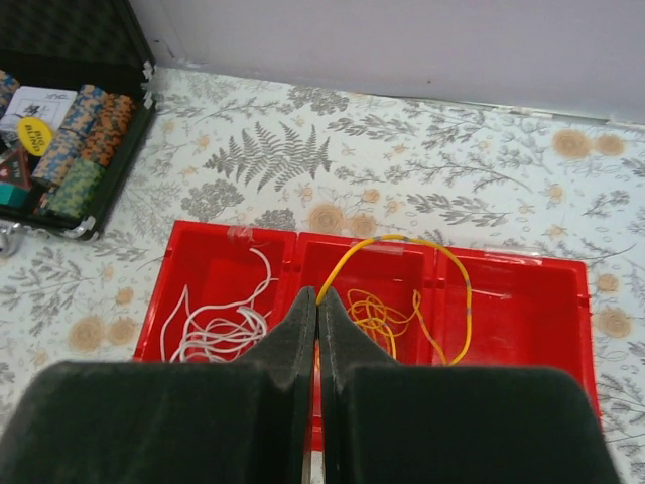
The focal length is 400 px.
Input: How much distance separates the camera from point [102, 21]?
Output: 44.9 centimetres
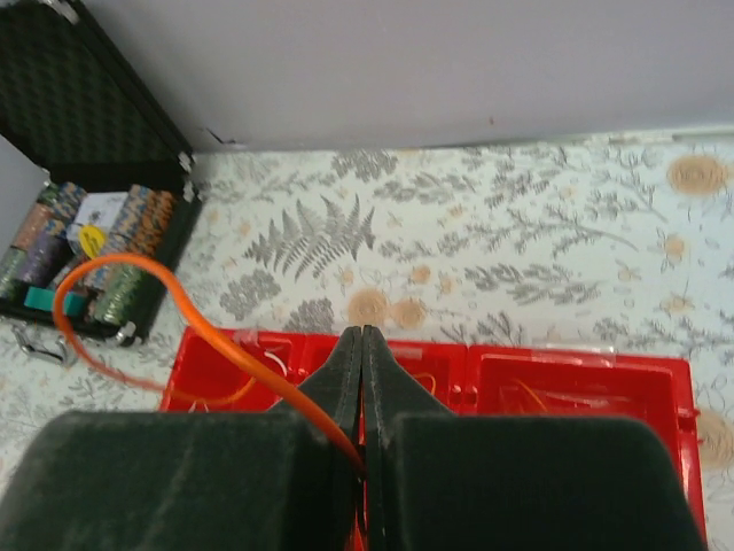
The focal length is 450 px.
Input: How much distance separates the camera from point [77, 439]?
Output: 3.4 centimetres
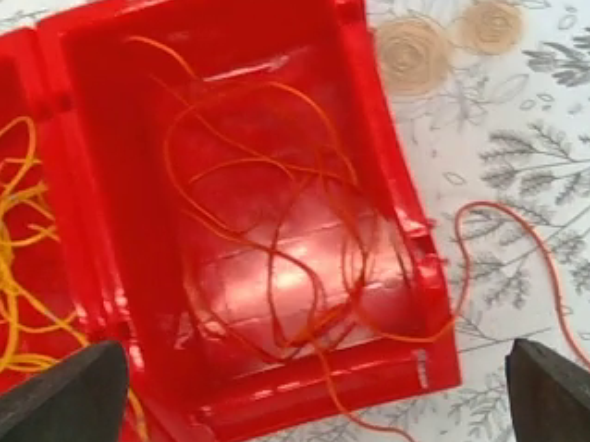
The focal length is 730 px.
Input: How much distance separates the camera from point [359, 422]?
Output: 32.3 centimetres
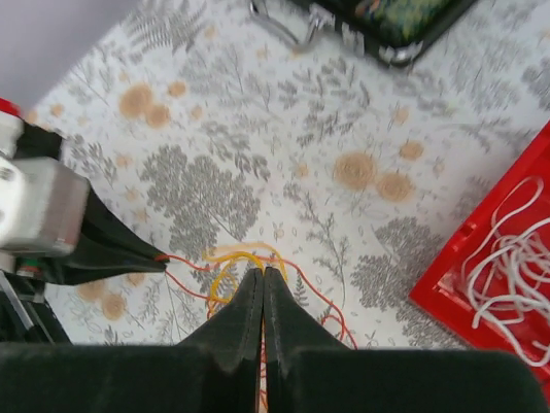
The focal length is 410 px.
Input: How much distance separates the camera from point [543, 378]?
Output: 26.9 centimetres
